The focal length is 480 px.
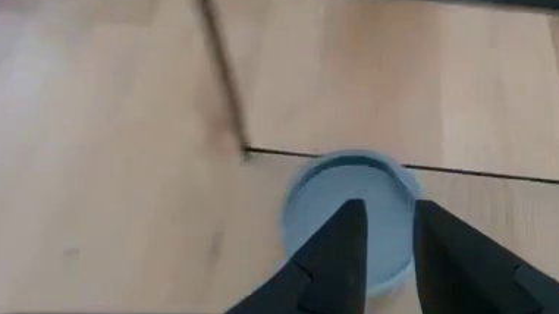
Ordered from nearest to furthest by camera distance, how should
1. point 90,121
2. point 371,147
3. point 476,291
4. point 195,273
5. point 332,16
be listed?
1. point 476,291
2. point 195,273
3. point 371,147
4. point 90,121
5. point 332,16

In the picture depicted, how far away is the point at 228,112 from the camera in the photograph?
356 mm

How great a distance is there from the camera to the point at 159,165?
34.0cm

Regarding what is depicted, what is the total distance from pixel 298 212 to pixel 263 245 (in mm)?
105

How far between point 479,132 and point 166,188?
22.1 centimetres

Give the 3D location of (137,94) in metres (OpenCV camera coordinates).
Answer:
(-0.104, -0.047, 0.371)

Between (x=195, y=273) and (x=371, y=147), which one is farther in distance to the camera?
(x=371, y=147)

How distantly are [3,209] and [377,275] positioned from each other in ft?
0.856

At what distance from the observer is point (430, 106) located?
344 millimetres

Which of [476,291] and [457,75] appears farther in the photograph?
[457,75]

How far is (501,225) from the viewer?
0.818 feet

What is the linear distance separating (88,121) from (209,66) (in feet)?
0.310

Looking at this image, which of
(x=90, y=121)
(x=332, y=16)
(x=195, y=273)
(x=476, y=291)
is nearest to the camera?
(x=476, y=291)

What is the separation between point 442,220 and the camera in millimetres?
91

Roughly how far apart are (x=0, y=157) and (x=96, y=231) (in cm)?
9.4

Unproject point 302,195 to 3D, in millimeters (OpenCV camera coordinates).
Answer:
(11, 17, 210)

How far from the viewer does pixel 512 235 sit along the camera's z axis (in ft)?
0.806

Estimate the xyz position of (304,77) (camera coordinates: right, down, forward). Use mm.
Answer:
(20, -61, 367)

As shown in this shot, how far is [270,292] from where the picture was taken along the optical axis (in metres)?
0.066

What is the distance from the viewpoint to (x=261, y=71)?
37.2cm

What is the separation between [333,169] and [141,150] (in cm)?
17.9

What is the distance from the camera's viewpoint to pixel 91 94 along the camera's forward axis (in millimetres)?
375
